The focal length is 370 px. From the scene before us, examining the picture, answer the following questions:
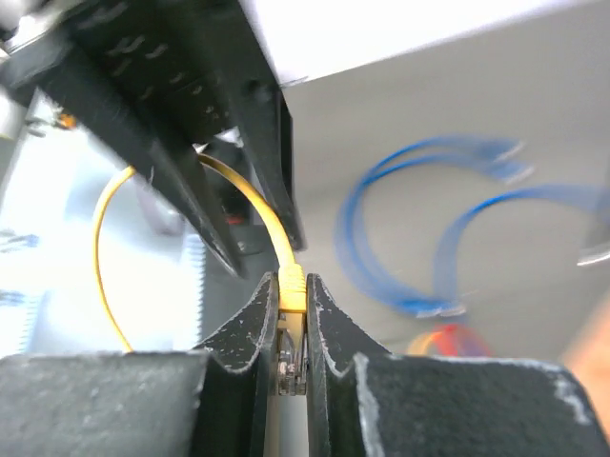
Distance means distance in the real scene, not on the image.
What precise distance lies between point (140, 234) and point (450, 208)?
20.20 inches

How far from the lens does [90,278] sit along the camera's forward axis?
0.643m

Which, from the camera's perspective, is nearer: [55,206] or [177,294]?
[177,294]

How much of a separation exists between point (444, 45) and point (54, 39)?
0.678 meters

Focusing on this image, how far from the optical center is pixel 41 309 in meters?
0.642

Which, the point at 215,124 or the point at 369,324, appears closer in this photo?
the point at 215,124

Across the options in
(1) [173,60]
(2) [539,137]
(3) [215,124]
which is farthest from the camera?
(2) [539,137]

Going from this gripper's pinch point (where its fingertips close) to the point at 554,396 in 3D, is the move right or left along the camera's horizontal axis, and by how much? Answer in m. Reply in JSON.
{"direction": "right", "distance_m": 0.026}

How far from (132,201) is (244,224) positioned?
9.98 inches

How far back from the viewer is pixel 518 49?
1.974ft

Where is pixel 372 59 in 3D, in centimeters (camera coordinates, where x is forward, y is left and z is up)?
(68.9, -12.5, 31.9)

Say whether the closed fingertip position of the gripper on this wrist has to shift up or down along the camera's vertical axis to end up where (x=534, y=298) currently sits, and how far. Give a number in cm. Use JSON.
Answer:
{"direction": "down", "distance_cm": 5.9}

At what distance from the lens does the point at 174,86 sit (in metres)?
0.160

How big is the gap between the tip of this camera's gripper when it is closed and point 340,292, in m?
0.372

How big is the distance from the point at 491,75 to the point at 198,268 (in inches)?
22.09

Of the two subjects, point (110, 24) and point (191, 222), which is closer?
point (110, 24)

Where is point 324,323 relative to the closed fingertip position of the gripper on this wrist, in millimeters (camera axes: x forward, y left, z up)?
(-55, -9, -3)

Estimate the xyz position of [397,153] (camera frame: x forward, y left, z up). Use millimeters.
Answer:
(580, -145, 121)

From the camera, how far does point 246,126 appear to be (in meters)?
0.151

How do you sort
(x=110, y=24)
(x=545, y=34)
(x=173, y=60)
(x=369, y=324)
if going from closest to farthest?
(x=110, y=24) < (x=173, y=60) < (x=369, y=324) < (x=545, y=34)

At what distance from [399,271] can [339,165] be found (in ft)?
0.670

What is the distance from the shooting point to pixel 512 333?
430 mm

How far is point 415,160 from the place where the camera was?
1.858ft

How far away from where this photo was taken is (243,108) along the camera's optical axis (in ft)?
0.481

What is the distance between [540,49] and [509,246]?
350 millimetres

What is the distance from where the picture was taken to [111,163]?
75.5 cm

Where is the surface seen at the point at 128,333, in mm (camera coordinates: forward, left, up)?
(577, 275, -159)
